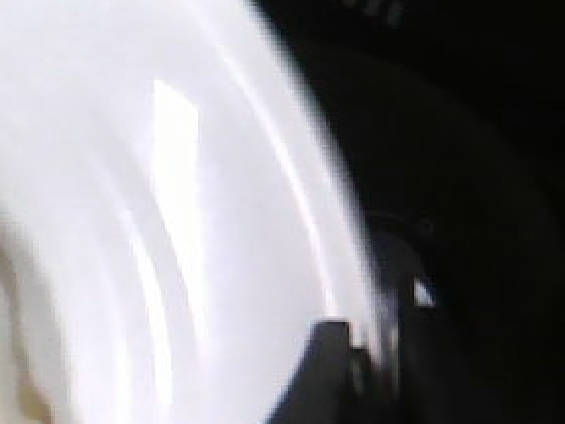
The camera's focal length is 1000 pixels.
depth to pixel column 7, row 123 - 15 cm
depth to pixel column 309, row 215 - 13 cm
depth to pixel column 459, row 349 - 10 cm
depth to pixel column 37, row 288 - 15 cm
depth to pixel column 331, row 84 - 21 cm
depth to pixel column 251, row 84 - 13 cm
